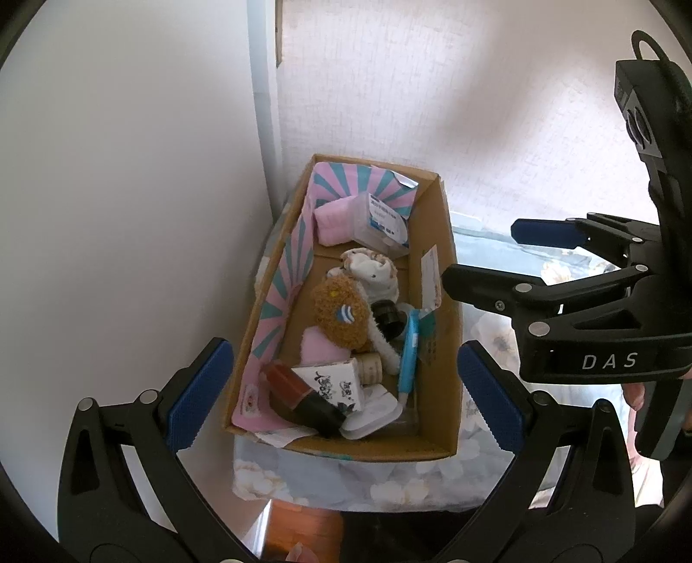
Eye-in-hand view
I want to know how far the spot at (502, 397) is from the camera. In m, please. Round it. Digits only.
0.07
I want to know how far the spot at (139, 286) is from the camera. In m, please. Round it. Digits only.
0.12
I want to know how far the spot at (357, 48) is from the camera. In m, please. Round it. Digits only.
0.20
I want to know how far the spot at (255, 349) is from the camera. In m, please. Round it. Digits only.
0.21
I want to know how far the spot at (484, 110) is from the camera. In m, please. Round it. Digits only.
0.23
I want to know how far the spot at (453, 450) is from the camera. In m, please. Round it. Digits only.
0.16
